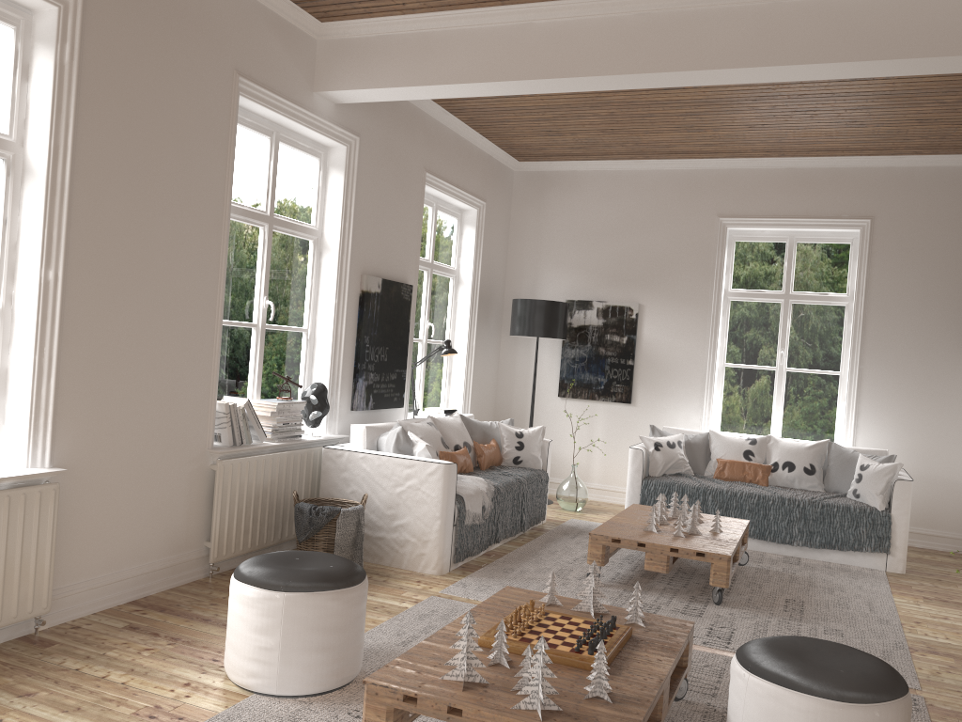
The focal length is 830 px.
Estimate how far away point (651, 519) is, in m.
4.866
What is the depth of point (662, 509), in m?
5.096
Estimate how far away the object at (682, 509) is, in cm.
517.6
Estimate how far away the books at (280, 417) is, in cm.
492.3
